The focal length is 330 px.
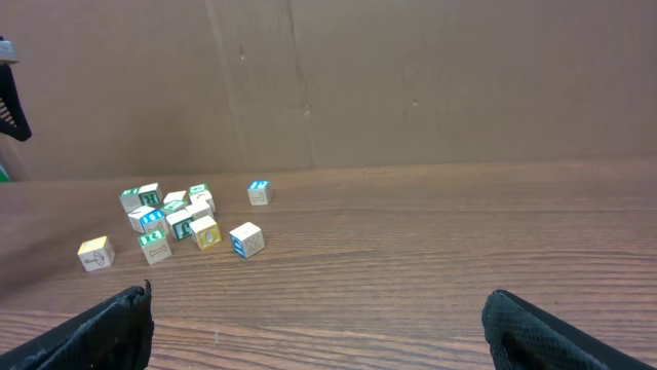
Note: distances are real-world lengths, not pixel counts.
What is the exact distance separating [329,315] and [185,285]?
18.1 centimetres

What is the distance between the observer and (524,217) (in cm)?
42.5

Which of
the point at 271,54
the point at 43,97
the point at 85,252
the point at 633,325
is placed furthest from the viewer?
the point at 43,97

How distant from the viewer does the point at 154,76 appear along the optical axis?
0.642m

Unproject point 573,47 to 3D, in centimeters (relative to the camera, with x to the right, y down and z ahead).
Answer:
(37.0, -20.3, 49.2)

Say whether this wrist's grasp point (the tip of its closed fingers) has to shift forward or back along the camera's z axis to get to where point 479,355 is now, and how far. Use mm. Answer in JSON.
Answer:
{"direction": "forward", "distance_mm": 172}

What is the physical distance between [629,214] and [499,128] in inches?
8.63

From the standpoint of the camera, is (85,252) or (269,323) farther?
(85,252)

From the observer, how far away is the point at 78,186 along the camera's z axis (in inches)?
29.00

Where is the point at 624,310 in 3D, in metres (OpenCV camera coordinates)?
(0.258, 0.110, 0.285)

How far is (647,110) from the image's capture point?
20.15 inches

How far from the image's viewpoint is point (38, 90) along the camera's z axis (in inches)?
28.72

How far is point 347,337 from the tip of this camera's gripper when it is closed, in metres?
0.228

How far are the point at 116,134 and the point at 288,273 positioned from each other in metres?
0.584

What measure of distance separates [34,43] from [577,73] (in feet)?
3.283

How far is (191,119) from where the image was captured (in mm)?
667

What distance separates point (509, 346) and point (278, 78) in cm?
57.4

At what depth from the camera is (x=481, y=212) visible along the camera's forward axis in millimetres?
450

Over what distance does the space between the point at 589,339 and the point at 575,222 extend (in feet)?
1.392

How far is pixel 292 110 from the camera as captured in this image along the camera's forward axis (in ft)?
2.017

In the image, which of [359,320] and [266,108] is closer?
[359,320]

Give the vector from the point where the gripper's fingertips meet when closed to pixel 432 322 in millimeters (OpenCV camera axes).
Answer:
(97, 90, 205)

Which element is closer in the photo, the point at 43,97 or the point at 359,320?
the point at 359,320

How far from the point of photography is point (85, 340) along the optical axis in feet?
0.224

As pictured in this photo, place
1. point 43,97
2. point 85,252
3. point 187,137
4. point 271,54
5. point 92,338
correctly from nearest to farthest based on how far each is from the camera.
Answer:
point 92,338
point 85,252
point 271,54
point 187,137
point 43,97

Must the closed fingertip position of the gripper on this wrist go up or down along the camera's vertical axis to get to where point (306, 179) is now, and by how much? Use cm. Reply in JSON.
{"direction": "up", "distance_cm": 4.3}

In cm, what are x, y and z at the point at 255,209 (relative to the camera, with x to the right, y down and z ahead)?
(-11.3, 4.1, 53.5)
